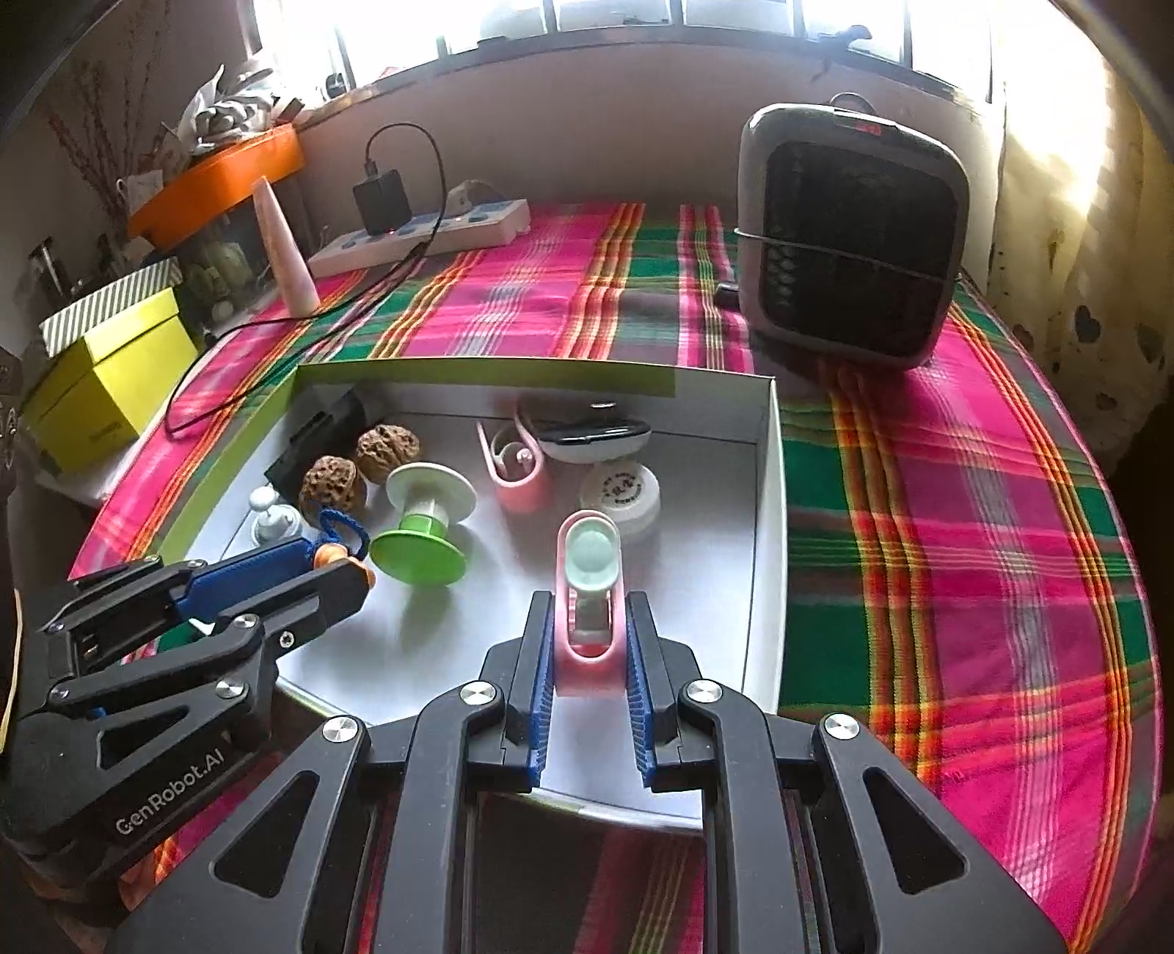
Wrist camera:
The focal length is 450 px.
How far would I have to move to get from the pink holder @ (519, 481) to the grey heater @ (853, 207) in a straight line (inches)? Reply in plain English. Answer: That's roughly 7.4 inches.
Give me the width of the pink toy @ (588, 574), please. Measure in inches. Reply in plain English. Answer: Close to 0.7 inches.
